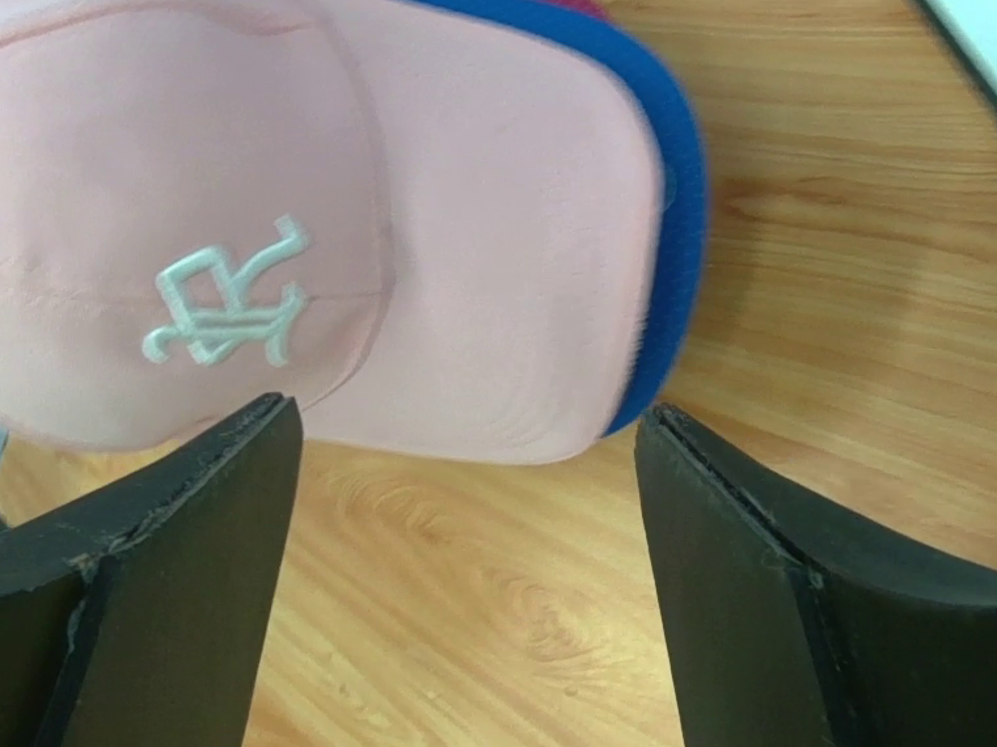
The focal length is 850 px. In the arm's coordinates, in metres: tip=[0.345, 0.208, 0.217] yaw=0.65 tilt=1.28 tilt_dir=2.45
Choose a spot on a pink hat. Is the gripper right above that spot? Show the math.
Pink hat: at (225, 182)
Going straight down, the gripper lands at: (815, 512)
Gap right in the image ≈ -0.081 m
Gap up in the image ≈ 0.074 m
Image right, in the arm's axes = (cos(yaw), sin(yaw)) = (cos(0.65), sin(0.65)) = (0.796, 0.605)
Image up, in the arm's axes = (-sin(yaw), cos(yaw)) = (-0.605, 0.796)
Move = gap right × image right + gap up × image up = -0.081 × (0.796, 0.605) + 0.074 × (-0.605, 0.796) = (-0.109, 0.010) m
Target = tip + move = (0.345, 0.208) + (-0.109, 0.010) = (0.236, 0.218) m
Distance to move = √((-0.109)² + 0.010²) = 0.109 m
Lined up (within 0.02 m)? 0.109 ≥ 0.02, so no
